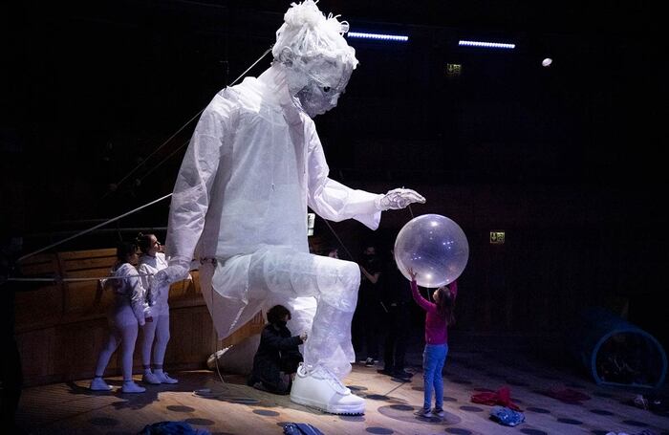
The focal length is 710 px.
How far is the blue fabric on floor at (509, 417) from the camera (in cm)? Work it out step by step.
Edge pixels: (489, 412), (524, 421)
Physical span ≈ 26.4 cm
Span in pixels = sqrt((524 - 489)^2 + (421 - 412)^2) = 36 px
Distance from the camera = focal length * physical span / span in pixels = 710 * 26.4 / 36 = 520.7 cm
